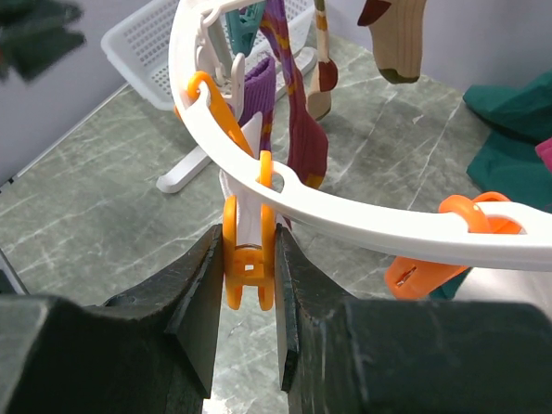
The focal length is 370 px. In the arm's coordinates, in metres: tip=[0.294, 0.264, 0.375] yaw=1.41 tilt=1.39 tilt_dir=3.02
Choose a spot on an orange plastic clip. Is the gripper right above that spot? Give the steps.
Orange plastic clip: at (413, 270)
Where the gripper would land: (248, 234)
Gap right in the image ≈ 0.060 m
Gap up in the image ≈ -0.020 m
Image right, in the arm's axes = (cos(yaw), sin(yaw)) = (cos(1.41), sin(1.41)) = (0.160, 0.987)
Image up, in the arm's axes = (-sin(yaw), cos(yaw)) = (-0.987, 0.160)
Move = gap right · image right + gap up · image up = 0.060 · (0.160, 0.987) + (-0.020) · (-0.987, 0.160) = (0.029, 0.056) m
New position = tip + move = (0.294, 0.264) + (0.029, 0.056) = (0.323, 0.320) m
Length of the move = √(0.029² + 0.056²) = 0.063 m
Lined up (within 0.02 m)? 0.063 ≥ 0.02, so no
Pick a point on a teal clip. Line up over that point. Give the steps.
Teal clip: at (241, 24)
Where the gripper would land: (248, 234)
Gap right in the image ≈ -0.014 m
Gap up in the image ≈ 0.163 m
Image right, in the arm's axes = (cos(yaw), sin(yaw)) = (cos(1.41), sin(1.41)) = (0.160, 0.987)
Image up, in the arm's axes = (-sin(yaw), cos(yaw)) = (-0.987, 0.160)
Move = gap right · image right + gap up · image up = -0.014 · (0.160, 0.987) + 0.163 · (-0.987, 0.160) = (-0.163, 0.012) m
New position = tip + move = (0.294, 0.264) + (-0.163, 0.012) = (0.131, 0.276) m
Length of the move = √((-0.163)² + 0.012²) = 0.163 m
Lined up before the move (within 0.02 m)? 0.163 ≥ 0.02, so no
